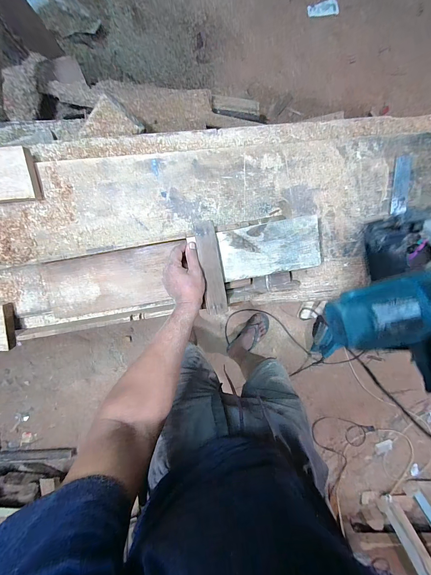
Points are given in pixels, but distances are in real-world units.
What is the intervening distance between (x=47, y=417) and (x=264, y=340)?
1253 mm

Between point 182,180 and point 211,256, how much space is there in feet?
0.680

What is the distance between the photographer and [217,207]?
60.7 centimetres

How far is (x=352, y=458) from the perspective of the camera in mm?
1606

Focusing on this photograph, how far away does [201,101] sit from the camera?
0.984 metres

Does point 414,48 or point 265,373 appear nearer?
point 265,373

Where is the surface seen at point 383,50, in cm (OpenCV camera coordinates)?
(84.6, -119.2, 130.2)

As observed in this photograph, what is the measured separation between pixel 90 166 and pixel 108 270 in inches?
9.42

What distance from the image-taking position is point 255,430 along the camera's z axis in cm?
52.3

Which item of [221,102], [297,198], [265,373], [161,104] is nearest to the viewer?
[297,198]

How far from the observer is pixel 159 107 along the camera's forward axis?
0.946 m

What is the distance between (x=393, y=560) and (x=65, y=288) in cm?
240.4

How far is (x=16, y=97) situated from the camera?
87.5cm

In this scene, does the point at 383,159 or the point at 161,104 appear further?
the point at 161,104

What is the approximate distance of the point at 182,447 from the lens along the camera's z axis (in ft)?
1.592

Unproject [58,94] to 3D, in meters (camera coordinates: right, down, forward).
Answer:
(-0.537, -0.659, 0.885)

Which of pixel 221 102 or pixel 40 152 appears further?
pixel 221 102

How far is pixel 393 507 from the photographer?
5.511 feet

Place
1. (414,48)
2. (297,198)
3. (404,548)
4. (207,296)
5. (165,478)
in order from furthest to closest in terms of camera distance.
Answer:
(404,548)
(414,48)
(297,198)
(207,296)
(165,478)

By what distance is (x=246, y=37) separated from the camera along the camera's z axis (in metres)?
1.264

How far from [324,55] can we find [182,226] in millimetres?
1348

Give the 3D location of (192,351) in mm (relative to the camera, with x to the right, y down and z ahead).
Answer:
(-72, 195, 789)

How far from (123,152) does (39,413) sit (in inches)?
58.61
